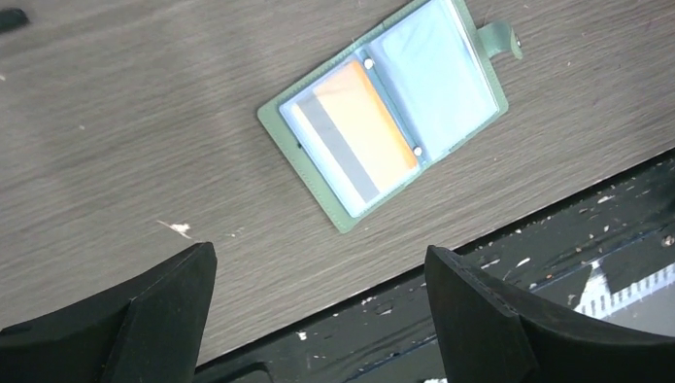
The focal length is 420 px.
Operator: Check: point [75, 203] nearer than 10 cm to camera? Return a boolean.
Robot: False
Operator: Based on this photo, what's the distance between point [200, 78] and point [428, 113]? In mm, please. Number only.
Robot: 152
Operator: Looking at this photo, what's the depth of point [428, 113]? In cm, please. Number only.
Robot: 29.4
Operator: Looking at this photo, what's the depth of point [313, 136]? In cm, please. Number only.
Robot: 27.8
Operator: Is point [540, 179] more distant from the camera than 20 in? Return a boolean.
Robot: False
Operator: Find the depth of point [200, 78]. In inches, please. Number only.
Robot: 10.0
